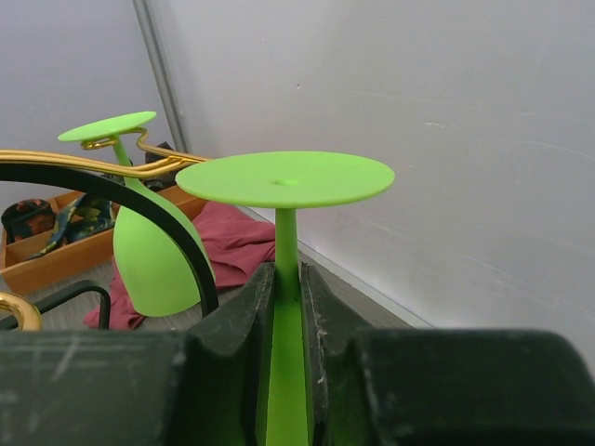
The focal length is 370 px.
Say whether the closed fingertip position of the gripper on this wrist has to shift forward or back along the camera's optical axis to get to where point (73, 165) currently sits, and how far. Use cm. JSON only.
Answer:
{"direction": "forward", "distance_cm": 2.7}

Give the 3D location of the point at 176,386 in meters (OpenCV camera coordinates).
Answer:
(-0.011, 0.015, 0.035)

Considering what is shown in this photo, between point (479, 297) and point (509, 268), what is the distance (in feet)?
0.164

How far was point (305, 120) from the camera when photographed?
0.465m

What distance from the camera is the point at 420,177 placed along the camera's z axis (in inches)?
13.77

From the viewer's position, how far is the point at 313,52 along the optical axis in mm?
404

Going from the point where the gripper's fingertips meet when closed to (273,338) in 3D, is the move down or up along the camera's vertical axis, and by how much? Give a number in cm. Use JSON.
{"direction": "down", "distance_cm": 2.2}

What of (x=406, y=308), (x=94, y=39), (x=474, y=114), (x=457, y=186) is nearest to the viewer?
(x=474, y=114)

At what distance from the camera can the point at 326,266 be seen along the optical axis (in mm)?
514

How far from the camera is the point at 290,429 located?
13.9 centimetres

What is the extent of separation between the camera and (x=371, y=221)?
1.423 feet

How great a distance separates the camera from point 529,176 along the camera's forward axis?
266 millimetres

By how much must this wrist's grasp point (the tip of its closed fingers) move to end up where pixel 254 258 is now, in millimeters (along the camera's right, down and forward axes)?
(-52, 27, 369)

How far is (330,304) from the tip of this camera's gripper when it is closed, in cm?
5.3

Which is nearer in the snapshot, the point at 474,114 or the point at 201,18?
the point at 474,114

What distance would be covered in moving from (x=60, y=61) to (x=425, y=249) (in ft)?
2.505

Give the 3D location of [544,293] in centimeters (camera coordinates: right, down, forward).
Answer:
(20.2, 5.3, 29.0)

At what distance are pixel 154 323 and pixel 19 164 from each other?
335 millimetres

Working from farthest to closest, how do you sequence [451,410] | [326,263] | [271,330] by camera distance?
[326,263]
[271,330]
[451,410]

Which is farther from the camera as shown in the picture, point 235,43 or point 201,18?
point 201,18

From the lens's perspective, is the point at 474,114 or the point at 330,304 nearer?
the point at 330,304

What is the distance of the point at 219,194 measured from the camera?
0.113 metres

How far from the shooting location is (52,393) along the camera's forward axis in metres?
0.031

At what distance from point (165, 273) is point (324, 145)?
24.7 cm

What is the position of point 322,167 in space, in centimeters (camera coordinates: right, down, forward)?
(1.1, -2.2, 13.5)

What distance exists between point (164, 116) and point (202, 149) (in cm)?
13.9

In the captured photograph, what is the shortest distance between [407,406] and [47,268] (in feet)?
2.122
